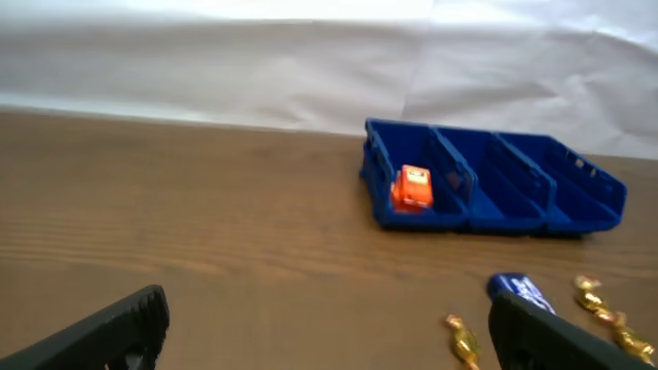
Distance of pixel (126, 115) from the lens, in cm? 59.5 centimeters.
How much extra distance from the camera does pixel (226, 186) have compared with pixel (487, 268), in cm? 7.8 centimeters.
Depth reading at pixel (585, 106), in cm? 63.8 centimeters.
